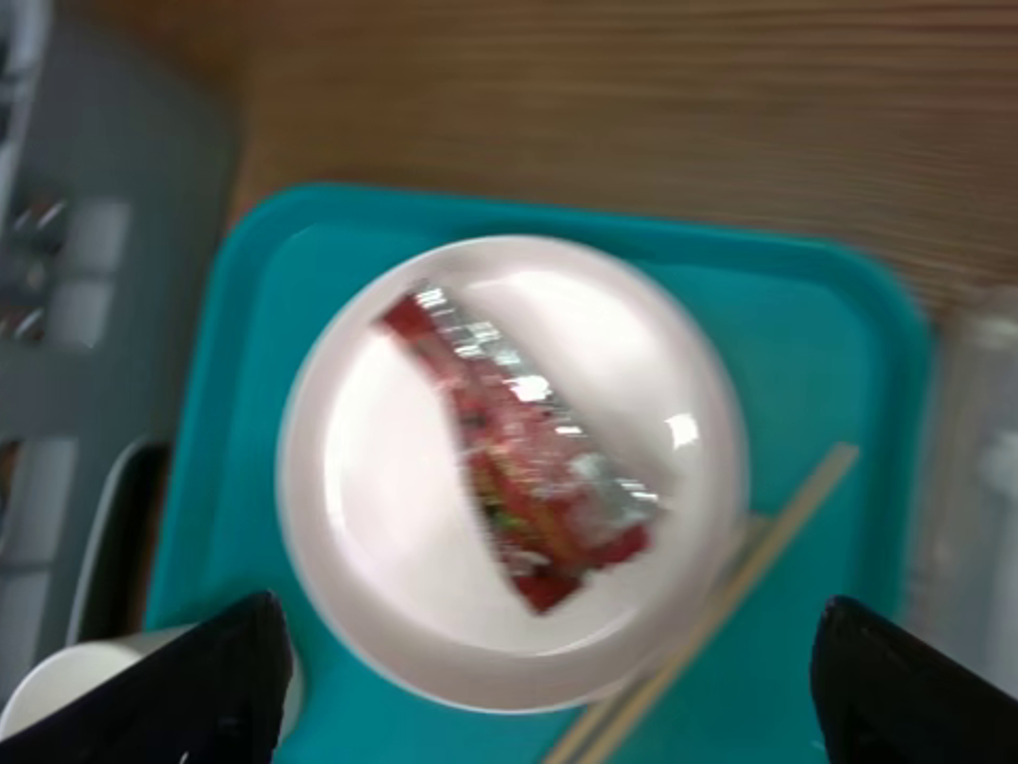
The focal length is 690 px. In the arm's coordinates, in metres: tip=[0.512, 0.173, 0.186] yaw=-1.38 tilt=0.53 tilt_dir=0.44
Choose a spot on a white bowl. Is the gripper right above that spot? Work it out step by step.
White bowl: at (418, 605)
Spot straight below the gripper: (611, 507)
Error right in the image ≈ -0.081 m
Error up in the image ≈ -0.044 m
Image right, in the arm's axes = (cos(yaw), sin(yaw)) = (cos(-1.38), sin(-1.38)) = (0.190, -0.982)
Image up, in the arm's axes = (-sin(yaw), cos(yaw)) = (0.982, 0.190)
Move = error right × image right + error up × image up = -0.081 × (0.190, -0.982) + (-0.044) × (0.982, 0.190) = (-0.059, 0.071) m
New position = tip + move = (0.512, 0.173) + (-0.059, 0.071) = (0.453, 0.244) m
Distance to move = √((-0.059)² + 0.071²) = 0.092 m
Lined up (within 0.02 m)? 0.092 ≥ 0.02, so no
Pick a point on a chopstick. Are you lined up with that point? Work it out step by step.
Chopstick: at (626, 707)
Spot straight below the gripper: (611, 507)
Error right in the image ≈ 0.006 m
Error up in the image ≈ -0.081 m
Image right, in the arm's axes = (cos(yaw), sin(yaw)) = (cos(-1.38), sin(-1.38)) = (0.190, -0.982)
Image up, in the arm's axes = (-sin(yaw), cos(yaw)) = (0.982, 0.190)
Move = error right × image right + error up × image up = 0.006 × (0.190, -0.982) + (-0.081) × (0.982, 0.190) = (-0.078, -0.021) m
New position = tip + move = (0.512, 0.173) + (-0.078, -0.021) = (0.434, 0.152) m
Distance to move = √((-0.078)² + (-0.021)²) = 0.081 m
Lined up (within 0.02 m)? 0.081 ≥ 0.02, so no
